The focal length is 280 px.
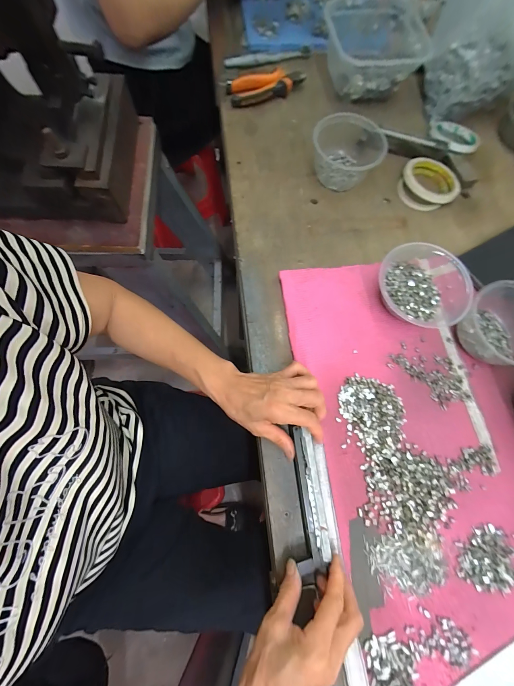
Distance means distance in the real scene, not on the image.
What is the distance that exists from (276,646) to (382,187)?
2.035 ft

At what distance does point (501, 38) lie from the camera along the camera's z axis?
0.480 meters

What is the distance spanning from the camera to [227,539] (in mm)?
486

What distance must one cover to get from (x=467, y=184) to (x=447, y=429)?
0.419 m

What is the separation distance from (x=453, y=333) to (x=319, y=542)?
332 millimetres

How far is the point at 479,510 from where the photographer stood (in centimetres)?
34.2

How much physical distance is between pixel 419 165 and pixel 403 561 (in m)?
0.600

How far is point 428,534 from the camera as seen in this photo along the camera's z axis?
1.085ft

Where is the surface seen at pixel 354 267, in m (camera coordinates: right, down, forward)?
(0.150, -0.116, 0.429)

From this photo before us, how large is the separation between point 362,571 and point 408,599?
5.5cm

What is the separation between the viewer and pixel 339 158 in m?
0.483

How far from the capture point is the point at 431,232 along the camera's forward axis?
47.8 cm

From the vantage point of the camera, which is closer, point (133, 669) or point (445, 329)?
point (445, 329)

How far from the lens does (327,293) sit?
16.19 inches

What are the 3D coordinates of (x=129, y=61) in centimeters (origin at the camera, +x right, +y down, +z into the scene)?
(-28.9, -64.1, 63.4)

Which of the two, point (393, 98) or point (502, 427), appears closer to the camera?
point (502, 427)

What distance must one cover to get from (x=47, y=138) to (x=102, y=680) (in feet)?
2.923

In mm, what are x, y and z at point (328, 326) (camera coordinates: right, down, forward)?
(102, -24, 401)

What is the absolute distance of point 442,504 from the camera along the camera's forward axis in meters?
0.340

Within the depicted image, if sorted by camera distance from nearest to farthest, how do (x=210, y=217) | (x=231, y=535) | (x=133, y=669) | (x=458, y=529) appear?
(x=458, y=529) < (x=231, y=535) < (x=133, y=669) < (x=210, y=217)

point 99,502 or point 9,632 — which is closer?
point 9,632

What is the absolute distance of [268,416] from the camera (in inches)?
12.78

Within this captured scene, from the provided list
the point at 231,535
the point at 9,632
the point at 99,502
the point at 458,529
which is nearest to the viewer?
the point at 9,632
